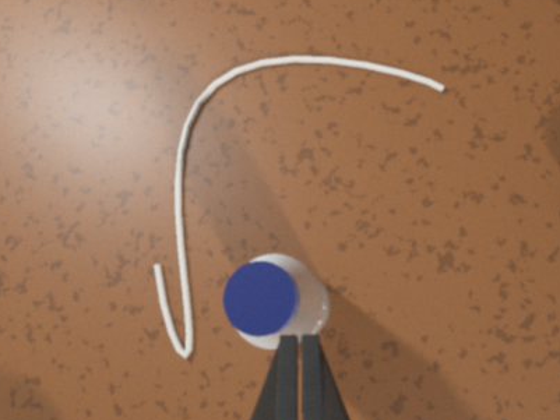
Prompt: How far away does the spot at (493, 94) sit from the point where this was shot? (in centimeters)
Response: About 28 cm.

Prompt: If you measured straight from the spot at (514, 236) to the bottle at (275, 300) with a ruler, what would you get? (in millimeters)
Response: About 161 mm.

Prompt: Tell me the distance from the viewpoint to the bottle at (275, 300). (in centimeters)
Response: About 18 cm.

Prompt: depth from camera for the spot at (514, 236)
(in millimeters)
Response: About 258 mm.

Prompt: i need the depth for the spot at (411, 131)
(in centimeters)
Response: About 28 cm.

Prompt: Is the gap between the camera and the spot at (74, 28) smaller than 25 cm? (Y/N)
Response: N.

